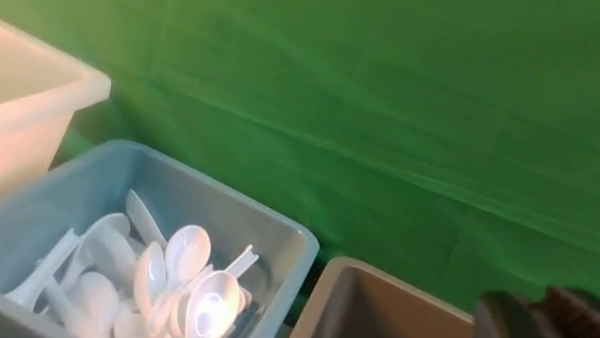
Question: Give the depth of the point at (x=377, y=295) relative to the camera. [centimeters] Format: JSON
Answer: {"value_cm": 63.7}

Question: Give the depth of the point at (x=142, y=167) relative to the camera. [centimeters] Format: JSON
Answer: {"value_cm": 66.7}

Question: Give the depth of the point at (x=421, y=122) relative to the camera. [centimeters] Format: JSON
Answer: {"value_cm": 61.7}

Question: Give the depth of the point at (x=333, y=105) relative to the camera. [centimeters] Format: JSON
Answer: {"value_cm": 63.2}

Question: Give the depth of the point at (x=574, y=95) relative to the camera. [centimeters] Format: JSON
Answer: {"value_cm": 57.8}

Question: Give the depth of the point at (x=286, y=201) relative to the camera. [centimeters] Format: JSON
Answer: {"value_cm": 67.6}

